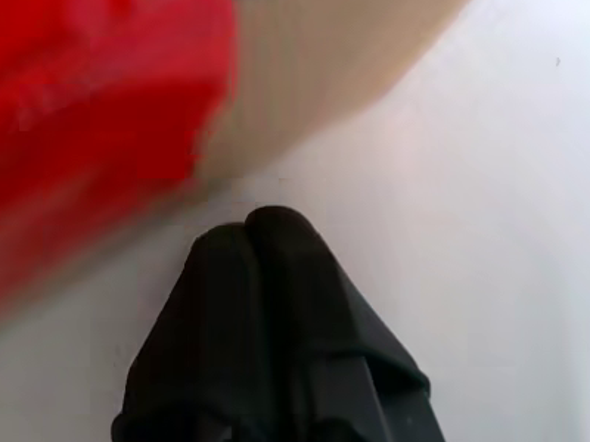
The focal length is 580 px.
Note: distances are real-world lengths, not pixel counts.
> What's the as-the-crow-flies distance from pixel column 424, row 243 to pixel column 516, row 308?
18 mm
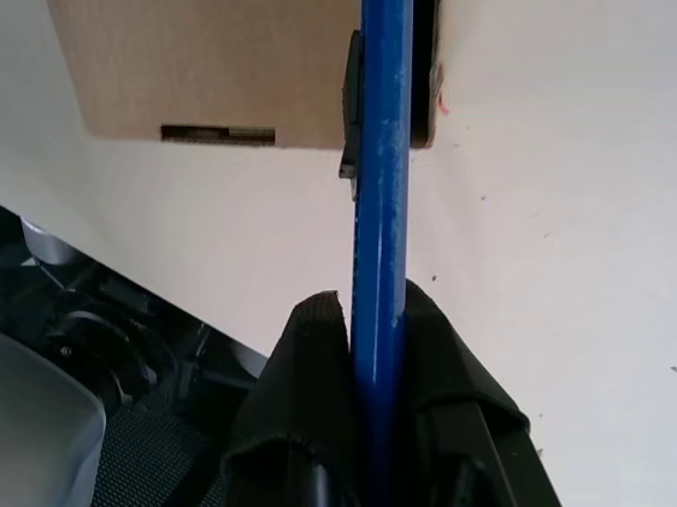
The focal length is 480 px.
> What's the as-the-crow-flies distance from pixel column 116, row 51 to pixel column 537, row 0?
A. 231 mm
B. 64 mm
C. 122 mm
C
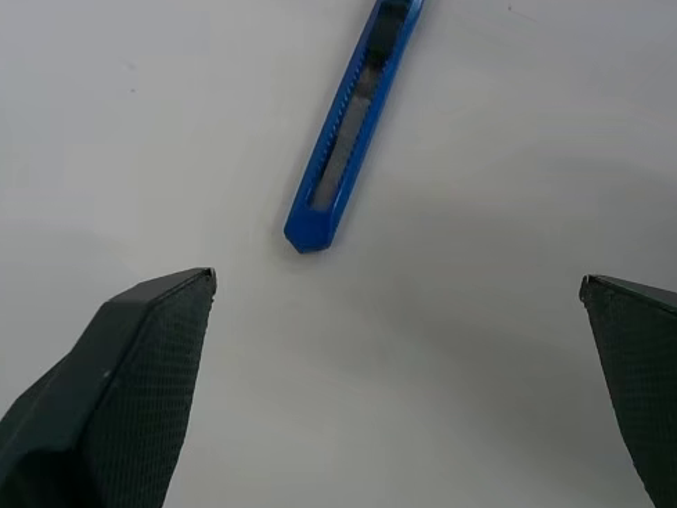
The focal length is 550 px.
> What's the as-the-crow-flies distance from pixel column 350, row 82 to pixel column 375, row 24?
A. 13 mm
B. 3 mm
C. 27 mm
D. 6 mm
C
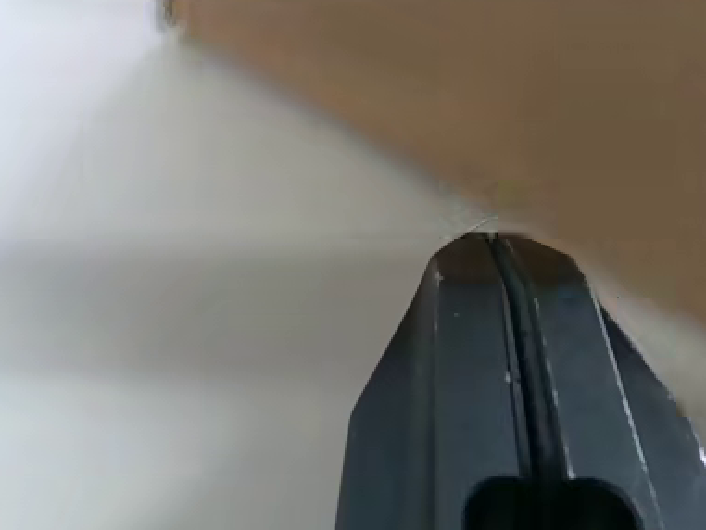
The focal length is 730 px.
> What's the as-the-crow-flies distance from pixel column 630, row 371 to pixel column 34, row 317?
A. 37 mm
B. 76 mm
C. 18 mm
B
